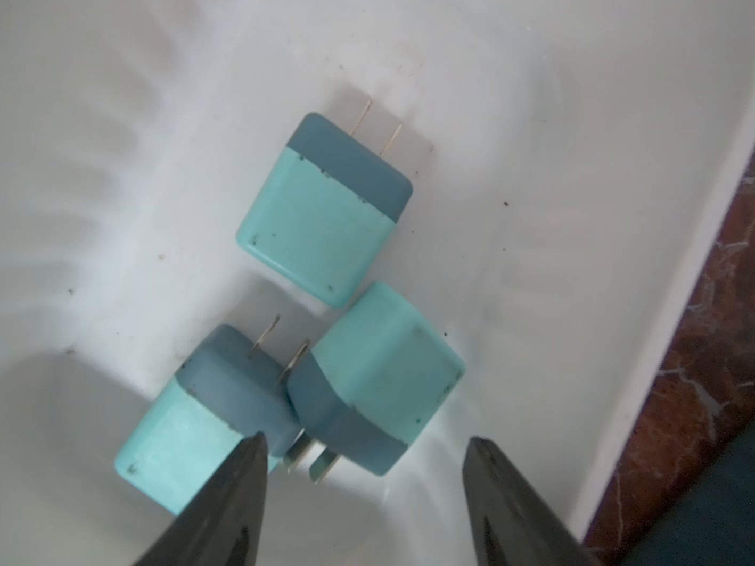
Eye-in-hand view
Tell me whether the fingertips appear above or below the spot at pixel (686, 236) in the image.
Below.

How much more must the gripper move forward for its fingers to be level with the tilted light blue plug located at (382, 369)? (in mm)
Approximately 24 millimeters.

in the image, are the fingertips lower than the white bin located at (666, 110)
Yes.

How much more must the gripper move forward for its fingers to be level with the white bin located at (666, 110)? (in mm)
Approximately 46 millimeters.

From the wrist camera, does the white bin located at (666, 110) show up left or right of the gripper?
Right.

